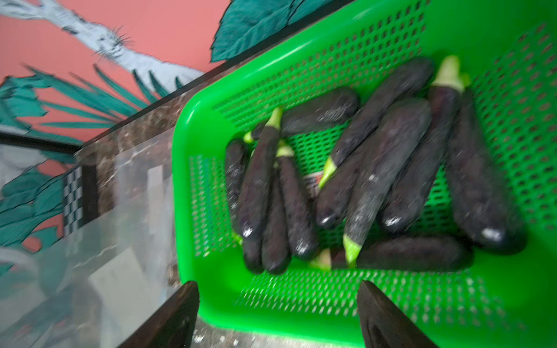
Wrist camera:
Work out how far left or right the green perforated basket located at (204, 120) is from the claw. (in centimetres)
Left 10.2 cm.
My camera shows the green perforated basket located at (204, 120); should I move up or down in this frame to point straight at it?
Up.
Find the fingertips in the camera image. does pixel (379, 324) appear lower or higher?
Lower.
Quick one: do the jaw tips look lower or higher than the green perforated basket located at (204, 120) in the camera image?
Lower.
